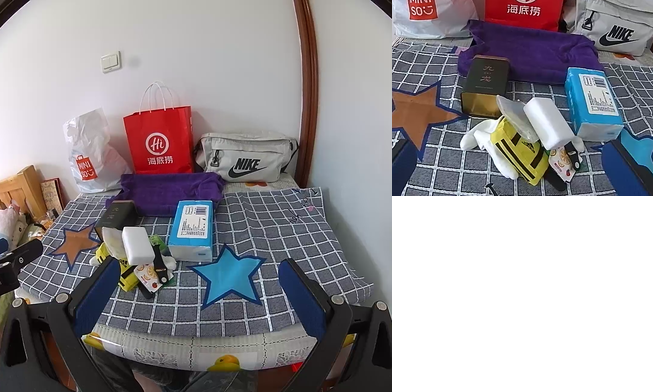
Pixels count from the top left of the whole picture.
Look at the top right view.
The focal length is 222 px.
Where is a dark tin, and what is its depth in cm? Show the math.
Position in the image: (485, 85)
Edge pixels: (464, 81), (505, 91)
Apparent size = √((505 - 464)² + (91 - 81)²) = 42 px
True size ≈ 7.9 cm
Depth = focal length · true size / apparent size = 222 · 7.9 / 42 = 41.8 cm
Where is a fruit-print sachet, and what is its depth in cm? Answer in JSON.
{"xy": [560, 165], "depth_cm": 32.2}
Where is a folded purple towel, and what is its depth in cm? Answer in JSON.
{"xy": [528, 53], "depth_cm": 60.4}
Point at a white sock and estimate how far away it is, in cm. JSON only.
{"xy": [478, 138], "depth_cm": 35.1}
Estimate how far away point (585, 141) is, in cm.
39.3
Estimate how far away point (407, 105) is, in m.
0.41
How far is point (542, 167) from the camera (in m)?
0.32
